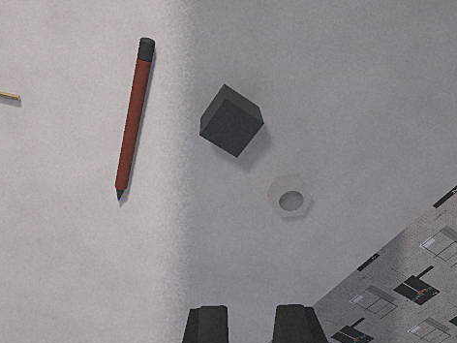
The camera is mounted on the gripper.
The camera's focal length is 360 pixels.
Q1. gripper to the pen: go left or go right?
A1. Left

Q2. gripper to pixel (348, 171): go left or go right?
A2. Right

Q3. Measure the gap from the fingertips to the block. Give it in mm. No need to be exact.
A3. Approximately 165 millimetres

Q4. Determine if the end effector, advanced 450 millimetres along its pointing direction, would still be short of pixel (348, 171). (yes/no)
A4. No

